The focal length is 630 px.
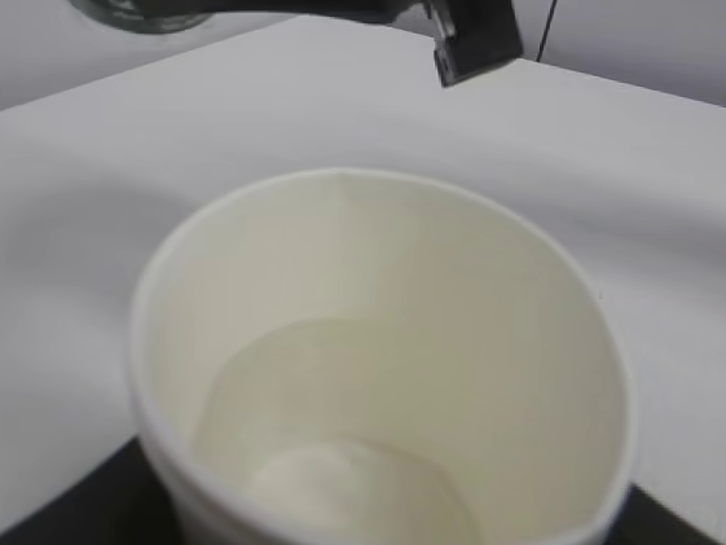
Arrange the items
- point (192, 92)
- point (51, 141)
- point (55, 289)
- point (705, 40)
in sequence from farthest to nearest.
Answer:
point (705, 40) → point (192, 92) → point (51, 141) → point (55, 289)

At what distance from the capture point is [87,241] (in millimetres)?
283

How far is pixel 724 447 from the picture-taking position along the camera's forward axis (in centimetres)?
22.6

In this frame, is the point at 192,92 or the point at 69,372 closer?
the point at 69,372

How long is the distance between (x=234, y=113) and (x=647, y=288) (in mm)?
275

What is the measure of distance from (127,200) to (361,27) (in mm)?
414

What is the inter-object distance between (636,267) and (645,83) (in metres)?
0.36

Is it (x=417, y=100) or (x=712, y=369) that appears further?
(x=417, y=100)

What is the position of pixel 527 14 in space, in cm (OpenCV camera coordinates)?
(16.3, -25.5, 63.2)

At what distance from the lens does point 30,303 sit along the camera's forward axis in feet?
0.80

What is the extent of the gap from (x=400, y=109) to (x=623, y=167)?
15.7 cm

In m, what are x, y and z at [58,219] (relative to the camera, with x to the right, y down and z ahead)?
(-0.141, -0.025, 0.294)

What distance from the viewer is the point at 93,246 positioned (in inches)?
11.04

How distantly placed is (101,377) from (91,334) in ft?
0.08

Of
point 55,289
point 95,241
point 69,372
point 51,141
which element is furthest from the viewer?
point 51,141

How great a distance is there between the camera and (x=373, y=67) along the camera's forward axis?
21.30 inches

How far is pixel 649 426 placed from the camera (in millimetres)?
230

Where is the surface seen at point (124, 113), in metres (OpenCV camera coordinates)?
(-0.151, -0.101, 0.402)

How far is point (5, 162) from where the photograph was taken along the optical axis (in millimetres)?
333

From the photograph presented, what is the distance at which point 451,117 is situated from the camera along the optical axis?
46.3 centimetres

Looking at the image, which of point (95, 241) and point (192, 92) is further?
point (192, 92)

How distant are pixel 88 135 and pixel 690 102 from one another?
48.0 centimetres

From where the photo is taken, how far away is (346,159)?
1.256ft
